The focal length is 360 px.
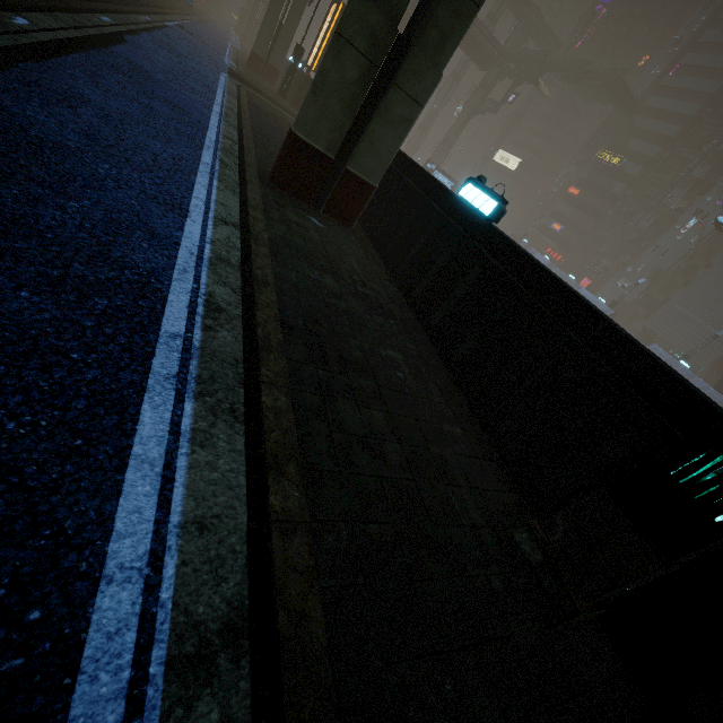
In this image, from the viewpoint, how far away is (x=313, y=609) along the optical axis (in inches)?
80.4

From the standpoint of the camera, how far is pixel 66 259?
9.64 ft

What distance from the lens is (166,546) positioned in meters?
1.88

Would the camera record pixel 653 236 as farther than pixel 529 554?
Yes

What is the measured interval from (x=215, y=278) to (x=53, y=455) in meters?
2.50

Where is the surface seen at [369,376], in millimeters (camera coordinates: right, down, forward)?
(101, 181, 4289)

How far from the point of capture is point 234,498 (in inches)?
90.5

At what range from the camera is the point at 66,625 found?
58.4 inches

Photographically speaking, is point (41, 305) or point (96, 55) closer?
point (41, 305)

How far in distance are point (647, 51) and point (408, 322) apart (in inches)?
3897

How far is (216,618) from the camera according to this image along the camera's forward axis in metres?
1.79

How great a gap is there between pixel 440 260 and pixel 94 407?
5.79 m

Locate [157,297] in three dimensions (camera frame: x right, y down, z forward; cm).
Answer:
(-181, -57, 322)

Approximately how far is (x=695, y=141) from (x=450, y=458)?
7538 centimetres

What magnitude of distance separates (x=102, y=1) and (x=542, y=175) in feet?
288

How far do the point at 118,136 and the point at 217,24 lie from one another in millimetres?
65548

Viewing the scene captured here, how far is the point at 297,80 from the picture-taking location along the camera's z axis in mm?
23031

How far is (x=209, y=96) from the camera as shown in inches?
432

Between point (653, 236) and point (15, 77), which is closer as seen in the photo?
point (15, 77)

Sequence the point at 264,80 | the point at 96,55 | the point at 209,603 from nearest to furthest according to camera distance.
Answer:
the point at 209,603, the point at 96,55, the point at 264,80

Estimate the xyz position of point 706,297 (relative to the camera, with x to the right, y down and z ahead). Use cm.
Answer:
(4341, -803, 4547)

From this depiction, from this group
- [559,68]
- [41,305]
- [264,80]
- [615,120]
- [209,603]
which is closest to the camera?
[209,603]

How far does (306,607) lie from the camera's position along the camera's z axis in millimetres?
2029
